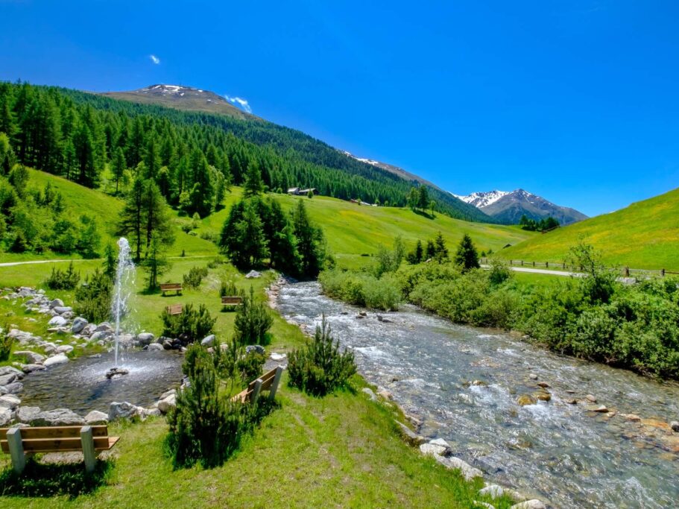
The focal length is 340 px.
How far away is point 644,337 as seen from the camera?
62.8 ft

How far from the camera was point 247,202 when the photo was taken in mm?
63401

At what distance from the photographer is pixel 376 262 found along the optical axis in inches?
2248

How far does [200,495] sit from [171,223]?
41891 mm

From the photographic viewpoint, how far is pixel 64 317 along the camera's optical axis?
66.9ft

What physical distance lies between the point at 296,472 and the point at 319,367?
17.6ft

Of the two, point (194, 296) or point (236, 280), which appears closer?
point (194, 296)

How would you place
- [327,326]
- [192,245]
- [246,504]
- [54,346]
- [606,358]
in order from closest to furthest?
1. [246,504]
2. [54,346]
3. [606,358]
4. [327,326]
5. [192,245]

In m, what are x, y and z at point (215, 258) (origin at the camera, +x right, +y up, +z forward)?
(-21.57, -0.69, 59.57)

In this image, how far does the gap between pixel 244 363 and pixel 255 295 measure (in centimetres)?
2530

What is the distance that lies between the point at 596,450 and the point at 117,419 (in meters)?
16.0

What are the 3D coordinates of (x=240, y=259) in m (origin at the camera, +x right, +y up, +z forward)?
(-16.64, -0.92, 57.64)

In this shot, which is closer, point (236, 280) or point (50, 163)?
point (236, 280)

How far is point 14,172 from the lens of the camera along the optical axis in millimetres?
54195

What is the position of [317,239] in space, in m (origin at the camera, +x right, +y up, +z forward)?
(-4.42, 2.91, 67.79)

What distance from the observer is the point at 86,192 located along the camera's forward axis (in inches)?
2815

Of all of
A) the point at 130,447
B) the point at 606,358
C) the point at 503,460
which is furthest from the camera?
the point at 606,358

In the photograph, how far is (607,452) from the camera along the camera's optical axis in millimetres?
11565

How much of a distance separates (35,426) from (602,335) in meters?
27.4

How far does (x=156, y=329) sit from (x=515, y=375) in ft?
69.2

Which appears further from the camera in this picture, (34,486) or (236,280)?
(236,280)

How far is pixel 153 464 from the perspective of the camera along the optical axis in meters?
8.62

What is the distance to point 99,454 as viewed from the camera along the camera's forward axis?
8658 mm
